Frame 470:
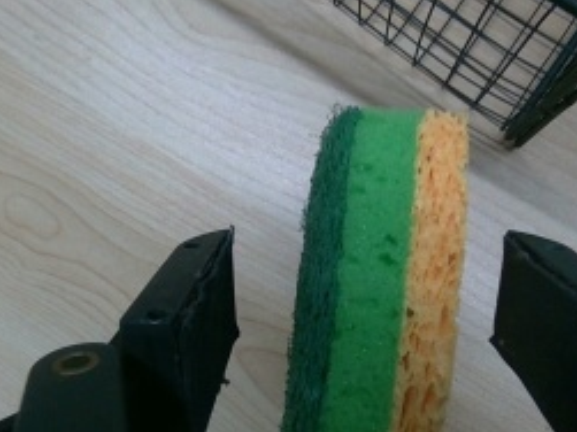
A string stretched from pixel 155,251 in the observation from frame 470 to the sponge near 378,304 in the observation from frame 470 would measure 12.9 cm.
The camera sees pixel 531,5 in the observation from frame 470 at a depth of 18.6 cm.
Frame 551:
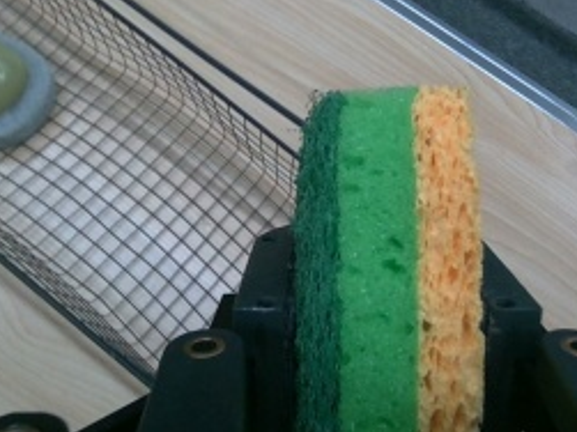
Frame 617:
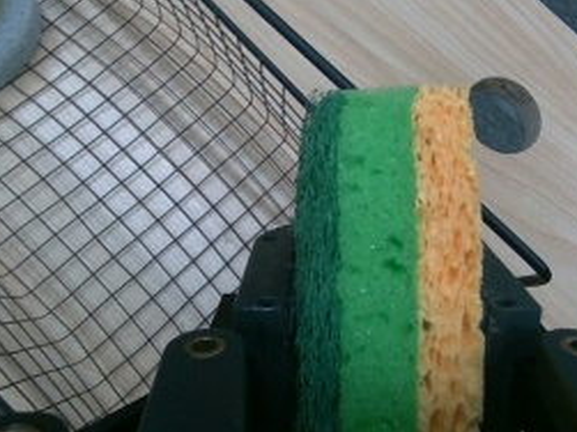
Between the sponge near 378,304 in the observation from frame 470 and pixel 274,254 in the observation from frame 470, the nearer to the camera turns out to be the sponge near 378,304 in the observation from frame 470.
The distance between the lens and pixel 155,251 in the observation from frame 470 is 19.0 cm.
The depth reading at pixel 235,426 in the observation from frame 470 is 17.6 cm.
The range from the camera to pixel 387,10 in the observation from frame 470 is 19.4 cm.
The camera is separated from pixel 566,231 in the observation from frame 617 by 27.4 cm.
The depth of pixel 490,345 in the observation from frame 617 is 7.4 cm.
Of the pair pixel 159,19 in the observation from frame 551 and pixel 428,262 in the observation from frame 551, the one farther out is pixel 159,19 in the observation from frame 551.
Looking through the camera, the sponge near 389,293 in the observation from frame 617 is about 6.7 cm away.
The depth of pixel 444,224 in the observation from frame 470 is 7.8 cm.
